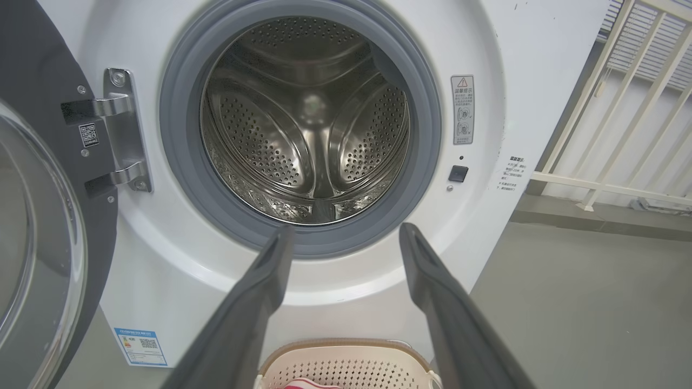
Question: Give the depth of pixel column 348, row 82 relative to the camera. In cm, please.
Answer: Estimated at 60.7 cm.

Question: More than 20 cm between the camera and pixel column 303, row 319? Answer yes or no.
Answer: yes

Question: How far away from the viewer does pixel column 379, row 152 sit in cm?
Answer: It's about 70.7 cm away.

Question: Compute the depth of pixel column 532, row 155 in camera coordinates. In cm, please.
Answer: Close to 33.4 cm.

